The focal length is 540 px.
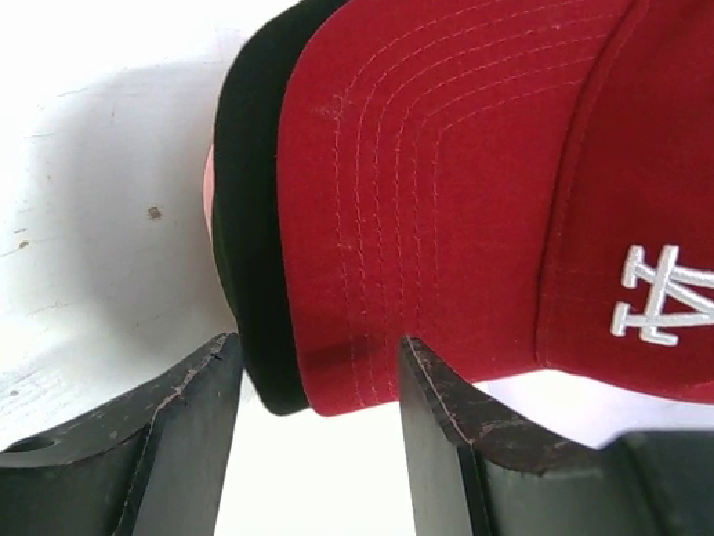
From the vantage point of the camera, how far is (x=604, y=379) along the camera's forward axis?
0.178 metres

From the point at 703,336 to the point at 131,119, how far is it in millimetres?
208

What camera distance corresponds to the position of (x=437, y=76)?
0.149 meters

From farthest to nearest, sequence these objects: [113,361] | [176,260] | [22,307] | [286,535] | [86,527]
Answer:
[286,535] → [176,260] → [113,361] → [22,307] → [86,527]

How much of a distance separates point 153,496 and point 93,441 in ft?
0.046

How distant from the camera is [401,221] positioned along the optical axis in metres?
0.153

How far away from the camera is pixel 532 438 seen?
0.256 ft

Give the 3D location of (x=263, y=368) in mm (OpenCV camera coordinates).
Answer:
(-29, 31, 164)

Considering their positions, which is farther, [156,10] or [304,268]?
[156,10]

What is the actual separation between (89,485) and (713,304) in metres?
0.157

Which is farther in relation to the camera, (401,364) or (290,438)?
(290,438)

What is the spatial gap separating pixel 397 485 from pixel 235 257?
293mm

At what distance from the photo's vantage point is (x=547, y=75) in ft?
0.500

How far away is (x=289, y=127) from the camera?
0.468ft

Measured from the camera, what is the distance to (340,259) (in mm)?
153

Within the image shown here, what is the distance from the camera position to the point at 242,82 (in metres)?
0.144

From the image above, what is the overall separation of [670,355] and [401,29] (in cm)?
12.2

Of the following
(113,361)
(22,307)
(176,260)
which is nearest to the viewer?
(22,307)

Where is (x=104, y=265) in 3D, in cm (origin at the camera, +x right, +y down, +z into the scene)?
(-9.0, -0.1, 19.0)

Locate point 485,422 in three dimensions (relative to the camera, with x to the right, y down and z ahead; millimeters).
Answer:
(21, 25, 87)

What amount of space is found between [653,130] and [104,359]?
186 mm

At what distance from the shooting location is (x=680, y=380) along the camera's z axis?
16.7cm

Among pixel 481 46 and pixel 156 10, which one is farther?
pixel 156 10
